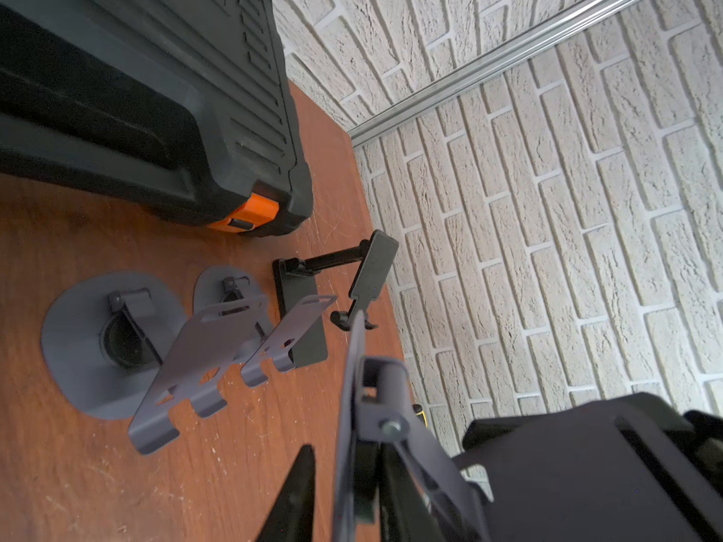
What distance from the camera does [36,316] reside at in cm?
15.2

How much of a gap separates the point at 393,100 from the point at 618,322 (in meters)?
0.59

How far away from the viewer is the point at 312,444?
31.1 centimetres

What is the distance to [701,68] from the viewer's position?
514 millimetres

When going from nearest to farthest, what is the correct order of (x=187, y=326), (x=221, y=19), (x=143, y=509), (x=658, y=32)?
(x=187, y=326)
(x=143, y=509)
(x=221, y=19)
(x=658, y=32)

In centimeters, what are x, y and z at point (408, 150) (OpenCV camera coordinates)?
(10.6, -25.8, 70.9)

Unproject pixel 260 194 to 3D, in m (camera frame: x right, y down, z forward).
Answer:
(-0.080, -0.056, 0.239)

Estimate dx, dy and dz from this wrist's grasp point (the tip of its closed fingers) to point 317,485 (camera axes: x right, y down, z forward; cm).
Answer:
(-4.1, 15.1, 20.7)

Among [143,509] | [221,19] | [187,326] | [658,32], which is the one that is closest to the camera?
[187,326]

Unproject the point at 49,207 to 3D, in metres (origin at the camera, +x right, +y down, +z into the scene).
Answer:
(-0.181, -0.034, 0.170)

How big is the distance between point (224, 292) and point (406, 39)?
20.52 inches

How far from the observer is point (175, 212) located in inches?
8.18

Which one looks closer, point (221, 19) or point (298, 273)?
point (221, 19)

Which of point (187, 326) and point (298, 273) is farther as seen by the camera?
point (298, 273)

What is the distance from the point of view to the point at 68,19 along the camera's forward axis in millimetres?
134

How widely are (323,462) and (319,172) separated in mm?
397

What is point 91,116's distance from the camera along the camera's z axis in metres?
0.16

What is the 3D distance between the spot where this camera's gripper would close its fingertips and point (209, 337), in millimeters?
98

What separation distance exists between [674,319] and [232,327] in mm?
686

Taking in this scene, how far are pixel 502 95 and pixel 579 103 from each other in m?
0.13

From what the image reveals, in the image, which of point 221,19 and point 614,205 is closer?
point 221,19

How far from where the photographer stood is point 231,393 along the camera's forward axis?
0.798ft

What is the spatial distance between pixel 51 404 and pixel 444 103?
2.447ft

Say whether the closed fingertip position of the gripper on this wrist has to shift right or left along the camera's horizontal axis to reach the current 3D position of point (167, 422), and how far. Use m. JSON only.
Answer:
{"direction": "left", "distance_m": 0.106}

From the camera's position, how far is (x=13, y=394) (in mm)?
138

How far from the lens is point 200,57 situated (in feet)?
0.68

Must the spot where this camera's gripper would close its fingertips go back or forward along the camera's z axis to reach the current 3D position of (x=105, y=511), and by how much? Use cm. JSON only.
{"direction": "forward", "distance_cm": 6.1}
